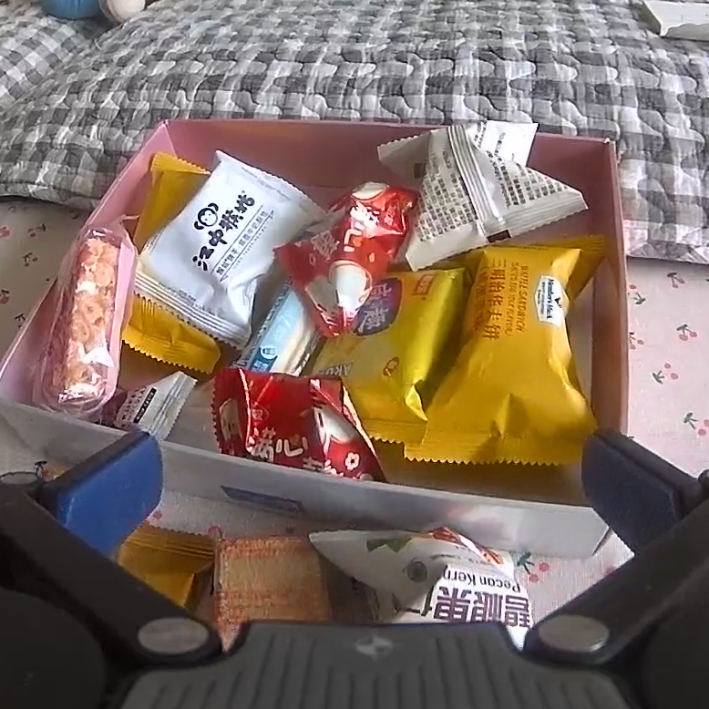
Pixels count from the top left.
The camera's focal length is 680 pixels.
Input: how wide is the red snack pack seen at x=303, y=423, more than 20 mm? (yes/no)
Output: Yes
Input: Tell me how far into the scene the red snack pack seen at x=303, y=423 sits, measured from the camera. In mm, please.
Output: About 230 mm
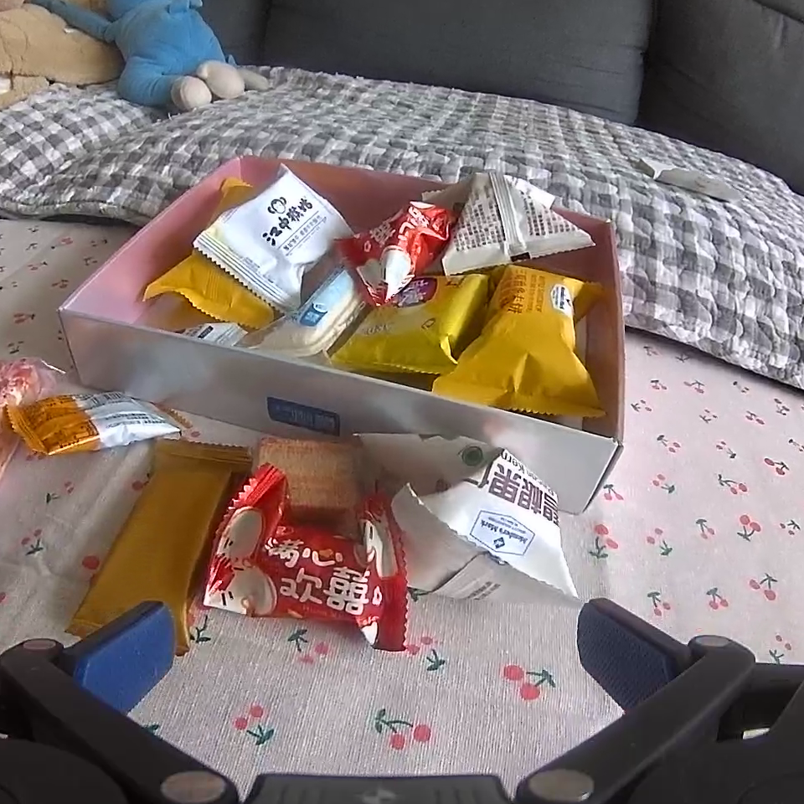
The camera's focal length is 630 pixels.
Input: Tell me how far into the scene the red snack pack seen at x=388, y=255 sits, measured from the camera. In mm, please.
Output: About 297 mm
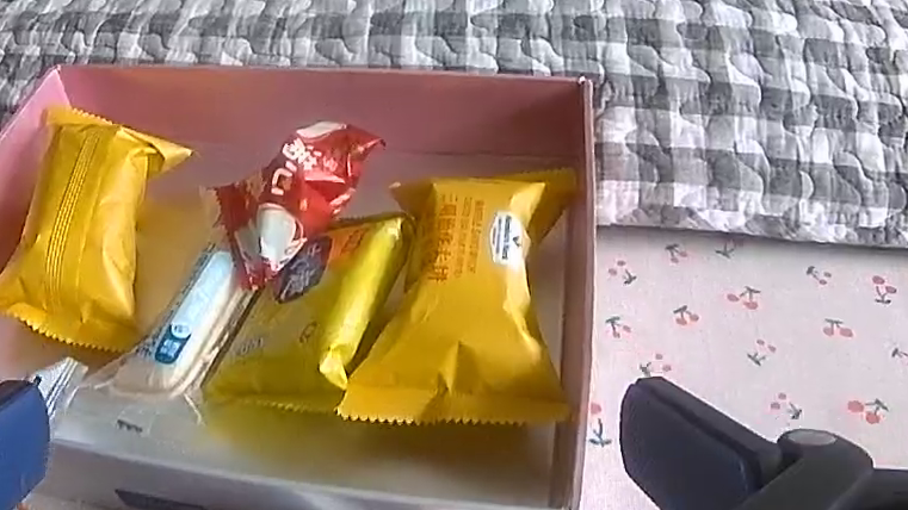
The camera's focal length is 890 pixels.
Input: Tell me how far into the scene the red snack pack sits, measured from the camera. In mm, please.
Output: About 319 mm
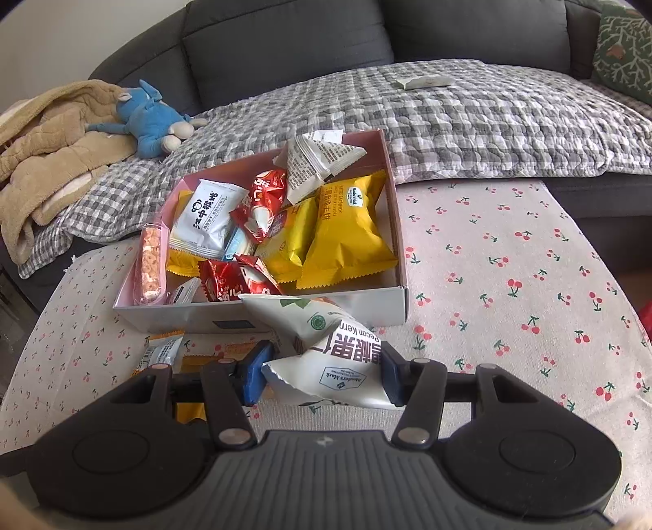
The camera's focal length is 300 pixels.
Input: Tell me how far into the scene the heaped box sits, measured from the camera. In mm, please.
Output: About 179 mm
